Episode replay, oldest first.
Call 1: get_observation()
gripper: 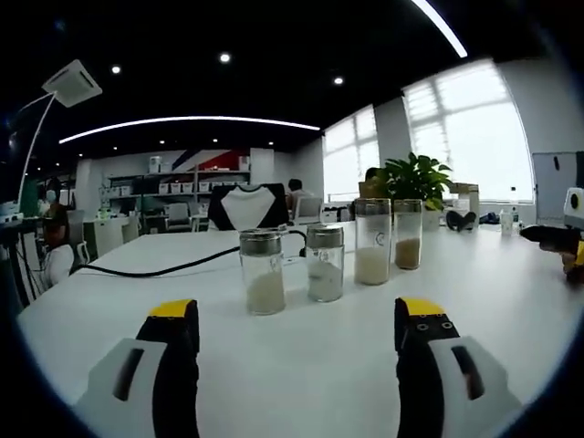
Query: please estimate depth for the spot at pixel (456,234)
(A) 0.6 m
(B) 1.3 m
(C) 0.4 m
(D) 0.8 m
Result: A
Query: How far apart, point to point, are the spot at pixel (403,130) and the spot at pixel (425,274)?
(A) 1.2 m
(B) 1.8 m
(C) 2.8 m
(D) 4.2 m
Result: C
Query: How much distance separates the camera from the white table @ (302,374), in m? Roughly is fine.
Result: 0.1 m
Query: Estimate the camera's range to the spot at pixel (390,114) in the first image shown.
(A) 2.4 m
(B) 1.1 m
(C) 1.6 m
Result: A
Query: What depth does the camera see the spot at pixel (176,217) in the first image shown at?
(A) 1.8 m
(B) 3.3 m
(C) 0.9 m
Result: B
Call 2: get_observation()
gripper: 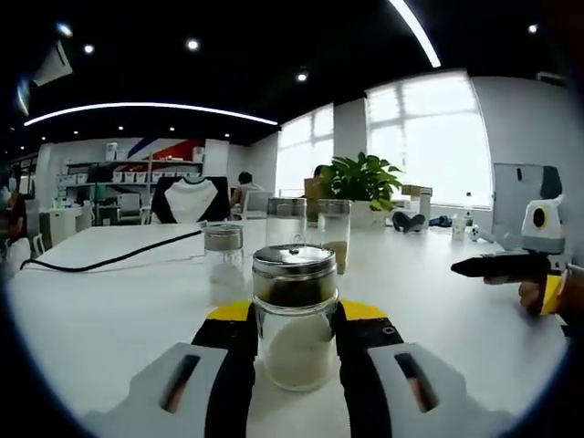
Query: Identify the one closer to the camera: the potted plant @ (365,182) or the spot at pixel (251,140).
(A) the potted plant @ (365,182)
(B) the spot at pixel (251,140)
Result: A
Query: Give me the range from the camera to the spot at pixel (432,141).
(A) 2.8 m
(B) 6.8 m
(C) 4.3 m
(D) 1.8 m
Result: D
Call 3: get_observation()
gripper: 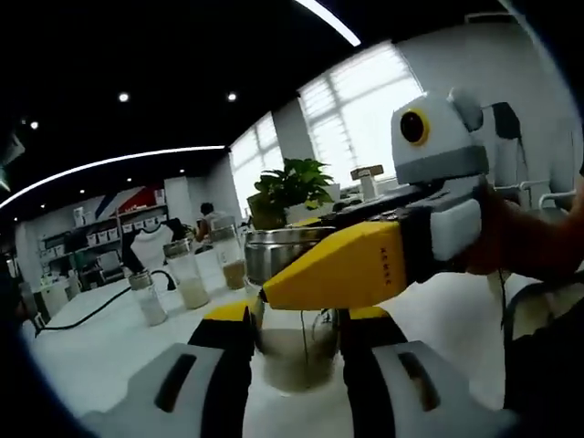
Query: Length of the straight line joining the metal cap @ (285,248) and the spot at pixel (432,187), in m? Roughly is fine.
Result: 0.1 m
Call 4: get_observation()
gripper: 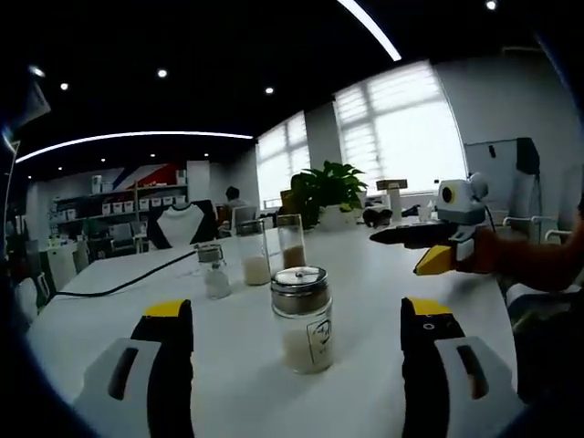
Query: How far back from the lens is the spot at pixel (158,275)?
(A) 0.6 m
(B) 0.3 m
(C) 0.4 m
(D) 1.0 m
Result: C
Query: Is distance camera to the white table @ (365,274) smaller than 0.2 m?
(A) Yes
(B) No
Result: B
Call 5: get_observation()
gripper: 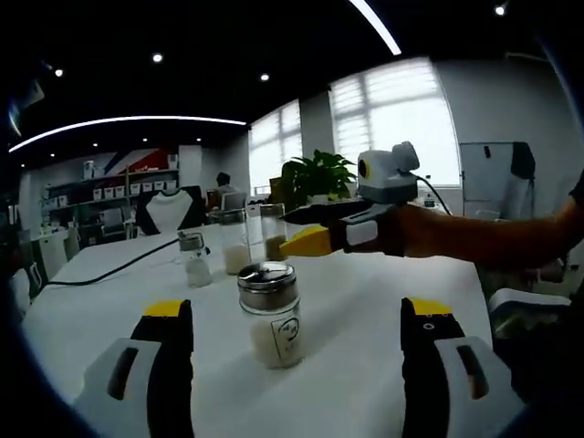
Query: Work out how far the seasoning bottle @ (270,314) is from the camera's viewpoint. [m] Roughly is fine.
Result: 0.1 m
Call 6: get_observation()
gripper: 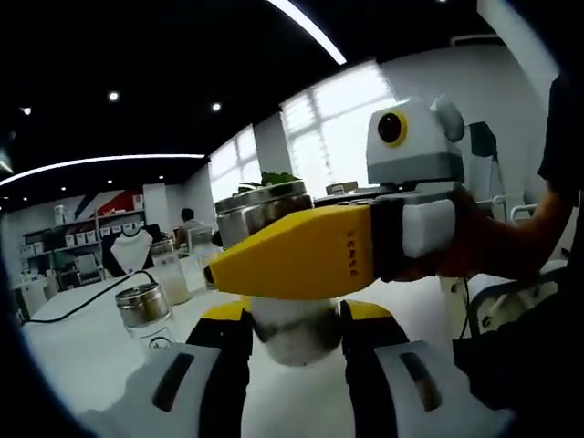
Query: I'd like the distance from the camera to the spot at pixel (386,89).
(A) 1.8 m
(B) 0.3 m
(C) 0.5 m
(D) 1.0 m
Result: A
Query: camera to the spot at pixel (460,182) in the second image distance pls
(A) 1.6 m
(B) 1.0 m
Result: A
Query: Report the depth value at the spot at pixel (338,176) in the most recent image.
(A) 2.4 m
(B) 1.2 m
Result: A
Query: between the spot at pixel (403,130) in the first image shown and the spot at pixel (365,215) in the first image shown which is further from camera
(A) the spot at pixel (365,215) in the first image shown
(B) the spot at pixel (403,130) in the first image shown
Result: B
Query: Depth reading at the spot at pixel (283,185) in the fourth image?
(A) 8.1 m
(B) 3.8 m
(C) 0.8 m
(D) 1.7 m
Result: B
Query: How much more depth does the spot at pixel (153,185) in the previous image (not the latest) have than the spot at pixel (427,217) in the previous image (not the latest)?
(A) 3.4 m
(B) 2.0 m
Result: A
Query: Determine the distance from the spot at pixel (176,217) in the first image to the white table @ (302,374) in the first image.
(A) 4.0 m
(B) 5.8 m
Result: A
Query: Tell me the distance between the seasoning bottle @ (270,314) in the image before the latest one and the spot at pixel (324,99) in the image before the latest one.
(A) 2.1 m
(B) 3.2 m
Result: B
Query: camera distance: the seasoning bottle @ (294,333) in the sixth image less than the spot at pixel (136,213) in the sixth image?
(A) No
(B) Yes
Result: B
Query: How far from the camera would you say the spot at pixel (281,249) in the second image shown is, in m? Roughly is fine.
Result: 0.1 m
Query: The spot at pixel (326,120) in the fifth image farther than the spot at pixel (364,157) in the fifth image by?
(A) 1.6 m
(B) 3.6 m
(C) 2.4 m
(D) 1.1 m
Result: C
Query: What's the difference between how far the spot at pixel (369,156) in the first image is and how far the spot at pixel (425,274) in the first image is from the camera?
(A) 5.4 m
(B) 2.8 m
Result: B
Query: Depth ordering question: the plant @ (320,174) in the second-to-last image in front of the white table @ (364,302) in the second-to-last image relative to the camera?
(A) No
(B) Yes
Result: A
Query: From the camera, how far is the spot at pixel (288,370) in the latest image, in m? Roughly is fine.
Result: 0.1 m
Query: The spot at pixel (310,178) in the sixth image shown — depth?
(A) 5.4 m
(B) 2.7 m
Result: B
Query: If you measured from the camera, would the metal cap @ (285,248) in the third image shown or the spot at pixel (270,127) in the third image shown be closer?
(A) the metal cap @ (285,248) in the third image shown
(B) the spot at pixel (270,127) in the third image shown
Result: A
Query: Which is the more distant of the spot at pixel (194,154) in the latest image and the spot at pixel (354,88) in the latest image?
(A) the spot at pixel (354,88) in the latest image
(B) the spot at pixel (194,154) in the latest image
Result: B
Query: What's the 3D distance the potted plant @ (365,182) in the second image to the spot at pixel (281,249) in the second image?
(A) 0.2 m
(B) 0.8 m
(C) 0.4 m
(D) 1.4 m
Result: B
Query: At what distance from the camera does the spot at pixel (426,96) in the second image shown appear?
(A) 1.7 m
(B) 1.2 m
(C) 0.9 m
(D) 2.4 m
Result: A
